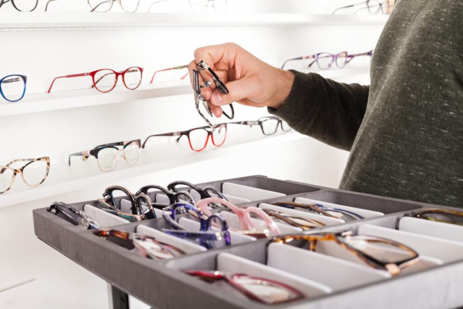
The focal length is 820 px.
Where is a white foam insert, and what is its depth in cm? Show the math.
Location: (322, 267)
Edge pixels: (268, 254), (389, 277)
Apparent size = sqrt((389 - 268)**2 + (277 - 254)**2) = 123 px
True size ~ 12.5 cm
Depth = focal length * true size / apparent size = 820 * 12.5 / 123 = 83.3 cm
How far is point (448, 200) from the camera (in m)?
1.22
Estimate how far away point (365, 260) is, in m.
0.83
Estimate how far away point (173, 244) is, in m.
0.89
